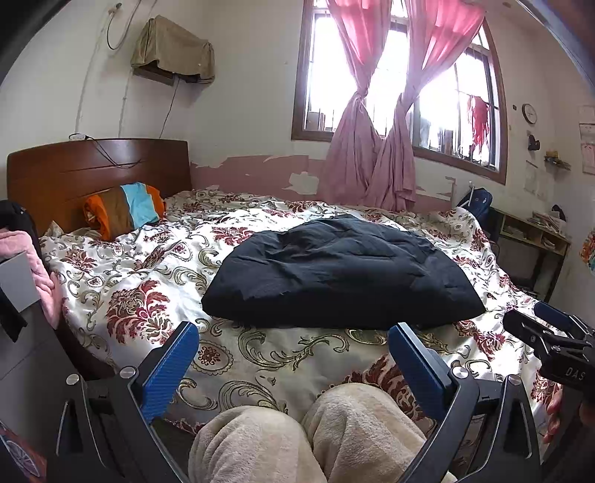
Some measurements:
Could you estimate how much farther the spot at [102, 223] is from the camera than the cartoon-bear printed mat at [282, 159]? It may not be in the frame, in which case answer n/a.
n/a
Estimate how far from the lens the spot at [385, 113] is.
1324 mm
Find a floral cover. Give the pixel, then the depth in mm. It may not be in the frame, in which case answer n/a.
[260, 357], 321 mm
